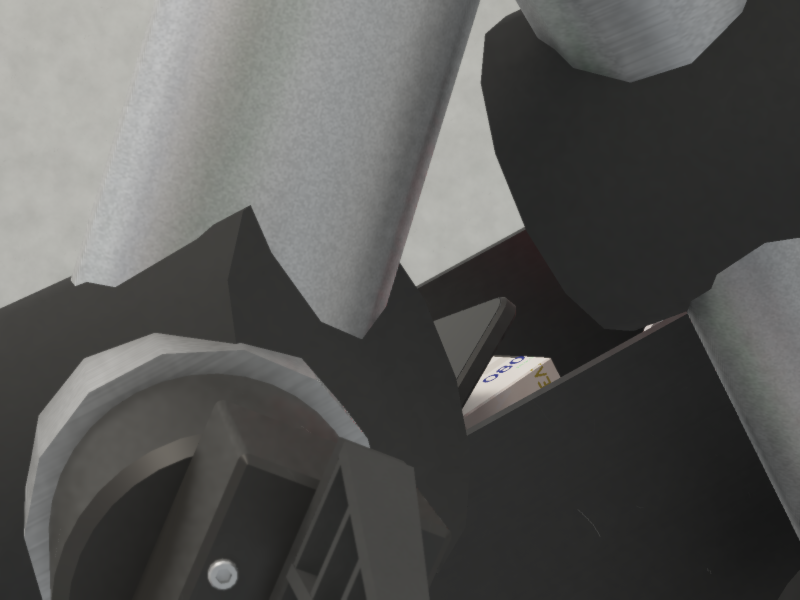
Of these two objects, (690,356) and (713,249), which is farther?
(690,356)

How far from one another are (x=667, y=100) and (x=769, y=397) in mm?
95

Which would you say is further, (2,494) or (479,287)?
(479,287)

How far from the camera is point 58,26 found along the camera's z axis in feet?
11.50

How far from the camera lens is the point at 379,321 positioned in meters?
0.45

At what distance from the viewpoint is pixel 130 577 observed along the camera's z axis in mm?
329

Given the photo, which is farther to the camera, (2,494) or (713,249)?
(713,249)

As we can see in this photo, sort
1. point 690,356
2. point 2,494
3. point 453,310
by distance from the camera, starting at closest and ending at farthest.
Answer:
point 2,494, point 690,356, point 453,310

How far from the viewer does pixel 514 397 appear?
2.548 feet

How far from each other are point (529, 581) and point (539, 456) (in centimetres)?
4.5

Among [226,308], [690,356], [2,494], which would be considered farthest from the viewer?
[690,356]

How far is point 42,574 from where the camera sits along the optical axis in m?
0.38

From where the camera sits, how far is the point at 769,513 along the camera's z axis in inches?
24.93

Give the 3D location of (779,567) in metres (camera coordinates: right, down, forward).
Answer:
(0.136, 0.096, 0.637)

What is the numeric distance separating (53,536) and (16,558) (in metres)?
0.07

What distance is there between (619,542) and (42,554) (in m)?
0.29

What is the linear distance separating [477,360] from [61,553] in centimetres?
37.6

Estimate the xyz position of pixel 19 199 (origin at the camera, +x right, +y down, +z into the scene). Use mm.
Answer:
(-770, -203, 3594)

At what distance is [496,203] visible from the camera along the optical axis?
3.57 meters

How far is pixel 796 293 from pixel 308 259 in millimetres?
146

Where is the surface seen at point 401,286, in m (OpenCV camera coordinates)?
(0.000, -0.004, 0.467)

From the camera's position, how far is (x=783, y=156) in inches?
18.19

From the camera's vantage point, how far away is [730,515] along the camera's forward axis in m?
0.63
